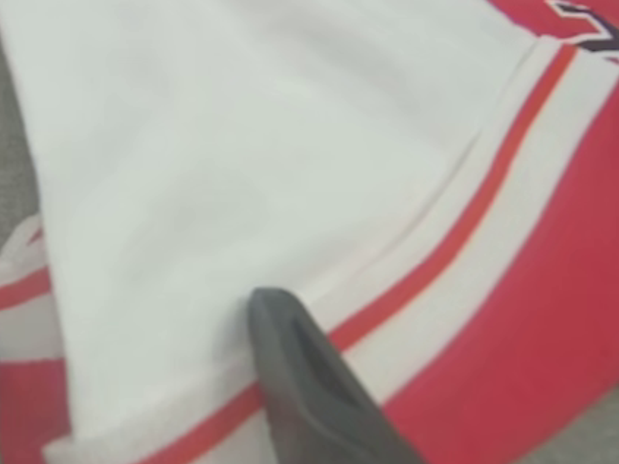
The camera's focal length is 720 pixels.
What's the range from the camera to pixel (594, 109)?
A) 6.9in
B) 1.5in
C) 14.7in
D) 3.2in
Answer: A
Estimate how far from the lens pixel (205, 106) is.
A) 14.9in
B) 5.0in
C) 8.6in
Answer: B
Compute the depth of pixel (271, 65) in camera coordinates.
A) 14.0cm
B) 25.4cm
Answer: A
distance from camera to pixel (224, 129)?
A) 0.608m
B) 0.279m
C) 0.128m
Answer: C
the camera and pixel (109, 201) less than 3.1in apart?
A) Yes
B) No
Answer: B
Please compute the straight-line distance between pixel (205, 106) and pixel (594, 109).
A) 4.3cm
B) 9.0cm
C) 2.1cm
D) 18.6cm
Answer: B
